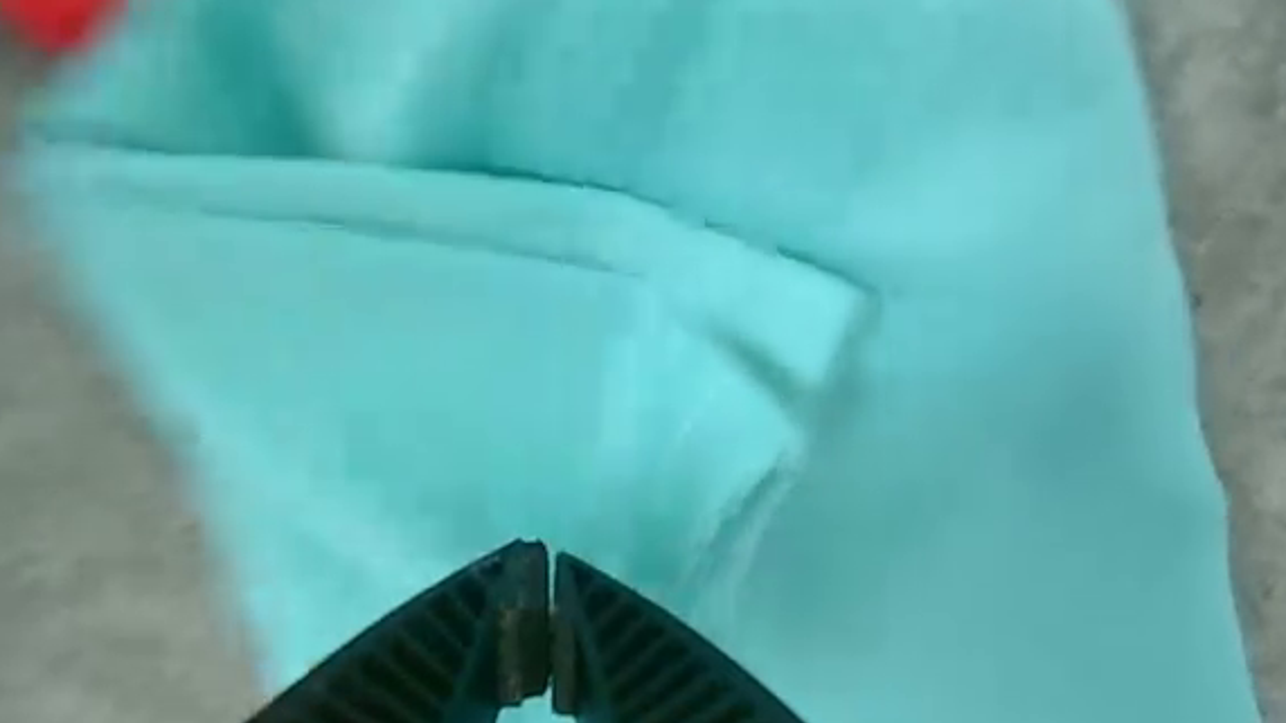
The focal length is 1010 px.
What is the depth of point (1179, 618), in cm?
16.0
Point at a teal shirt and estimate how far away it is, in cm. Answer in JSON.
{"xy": [958, 318], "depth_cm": 13.2}
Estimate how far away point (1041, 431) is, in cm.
13.9
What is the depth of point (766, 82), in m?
0.120
